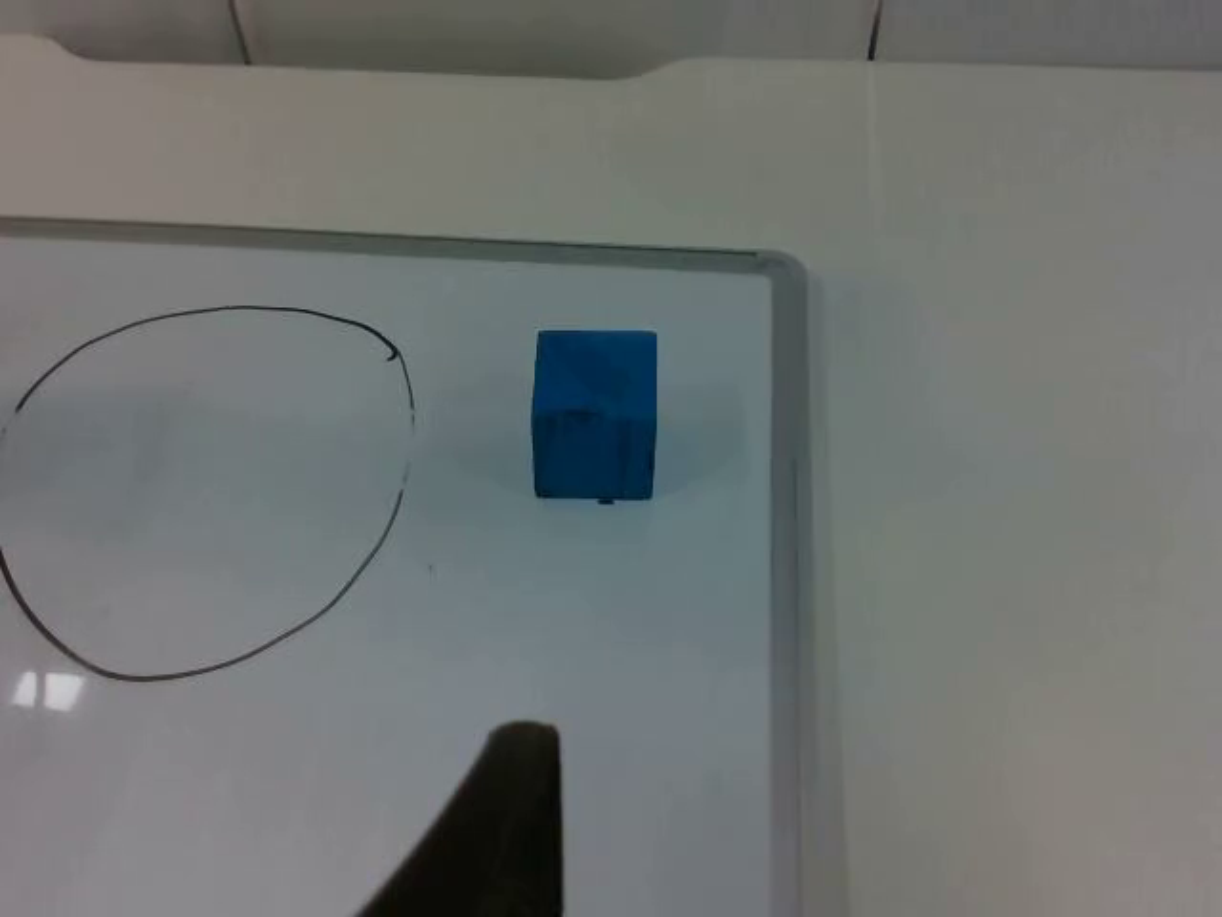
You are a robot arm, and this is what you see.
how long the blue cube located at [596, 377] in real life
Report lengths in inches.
Somewhere around 2.7 inches.
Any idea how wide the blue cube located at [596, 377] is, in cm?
Probably around 4.8 centimeters.
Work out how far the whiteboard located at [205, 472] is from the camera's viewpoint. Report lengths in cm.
I'd estimate 49.7 centimeters.
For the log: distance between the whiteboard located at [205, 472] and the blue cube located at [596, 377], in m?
Best guess: 0.175 meters.
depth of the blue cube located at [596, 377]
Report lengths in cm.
Roughly 45.7 centimeters.
